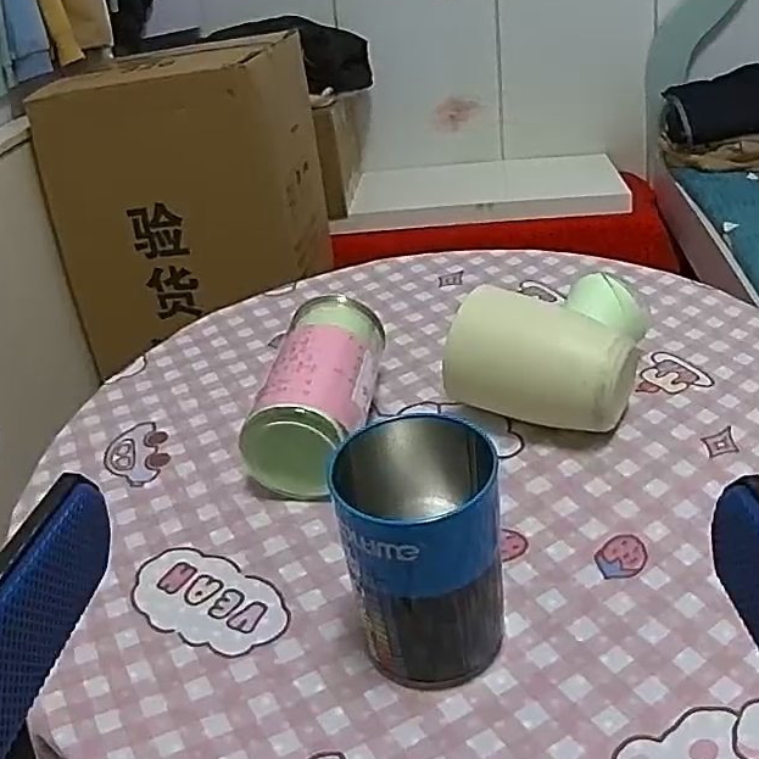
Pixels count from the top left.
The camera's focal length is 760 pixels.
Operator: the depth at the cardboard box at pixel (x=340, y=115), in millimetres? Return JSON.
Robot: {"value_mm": 1658}
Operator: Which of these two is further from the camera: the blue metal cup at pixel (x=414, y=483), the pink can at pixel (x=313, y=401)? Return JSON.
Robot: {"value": "pink can"}
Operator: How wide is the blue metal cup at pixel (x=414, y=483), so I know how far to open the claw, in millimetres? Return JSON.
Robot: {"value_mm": 58}
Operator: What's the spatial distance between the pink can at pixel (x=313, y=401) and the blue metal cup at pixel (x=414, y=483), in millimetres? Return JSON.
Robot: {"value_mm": 120}
